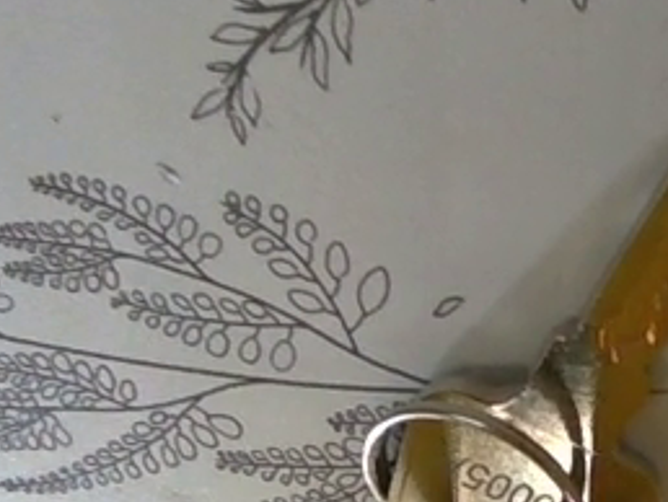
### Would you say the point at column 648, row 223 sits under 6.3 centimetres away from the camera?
nope

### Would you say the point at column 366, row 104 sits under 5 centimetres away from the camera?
nope

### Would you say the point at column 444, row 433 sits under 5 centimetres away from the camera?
nope

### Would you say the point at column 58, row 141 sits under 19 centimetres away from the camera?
yep

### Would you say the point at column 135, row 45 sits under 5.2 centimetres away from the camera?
nope

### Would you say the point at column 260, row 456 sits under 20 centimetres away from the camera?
yep

